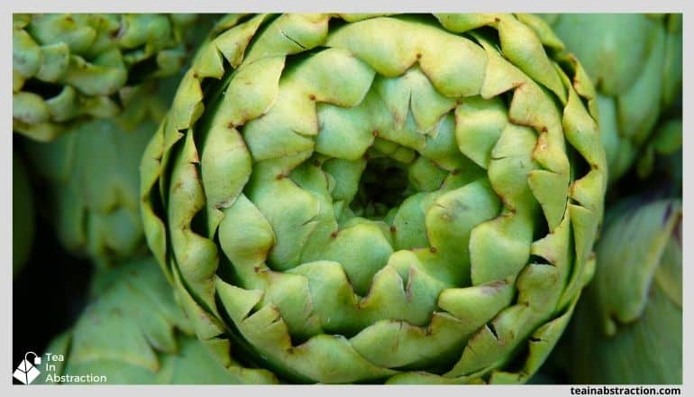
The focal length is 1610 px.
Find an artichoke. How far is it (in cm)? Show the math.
Pixel: (378, 195)
Endpoints: (144, 202), (606, 184)
Span in the image = sqrt((606 - 144)^2 + (202 - 184)^2) = 462 px
Physical span: about 10.0 cm
Depth = focal length * physical span / span in the image = 1610 * 10.0 / 462 = 34.8 cm
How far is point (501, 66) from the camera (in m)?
0.348
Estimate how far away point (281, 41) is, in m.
0.355
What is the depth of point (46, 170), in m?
0.422
